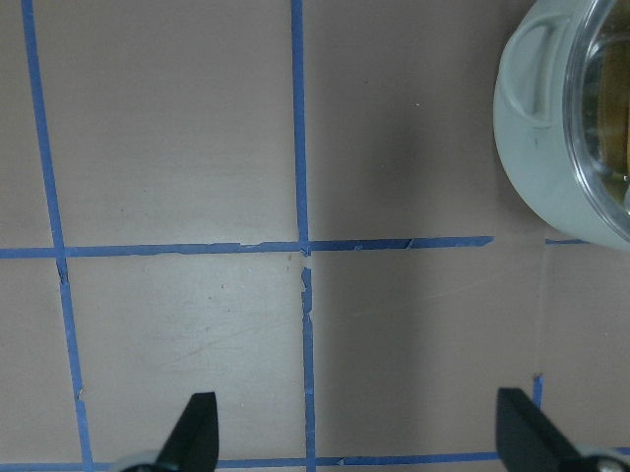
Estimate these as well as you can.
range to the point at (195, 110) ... 16.6 inches
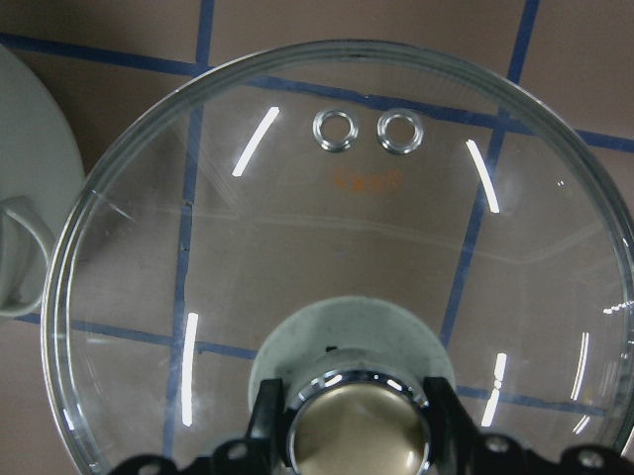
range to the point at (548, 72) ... 13.6 inches
